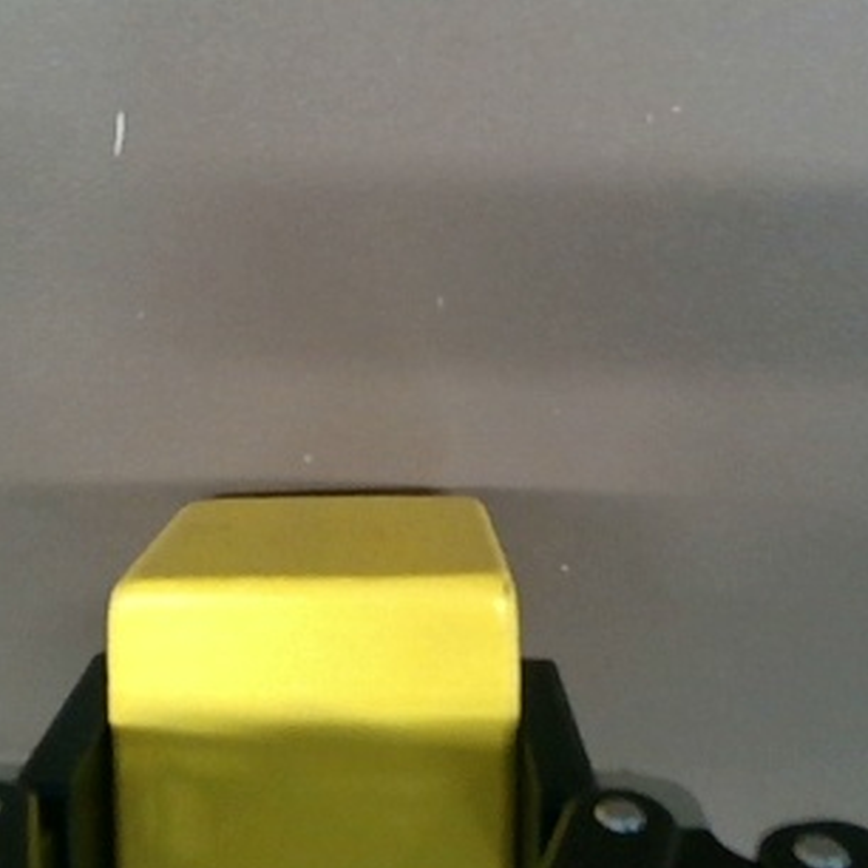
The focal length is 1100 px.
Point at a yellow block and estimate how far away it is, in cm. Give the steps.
Position in the image: (313, 767)
Opposite edges: (112, 735), (518, 730)
Apparent size = √((518 − 112)² + (735 − 730)²) = 406 px
Real size ≈ 4.9 cm
Distance from the camera = focal length × real size ÷ apparent size = 1100 × 4.9 ÷ 406 = 13.3 cm
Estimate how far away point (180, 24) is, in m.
0.162
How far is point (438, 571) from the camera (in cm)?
13.5
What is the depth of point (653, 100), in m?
0.168
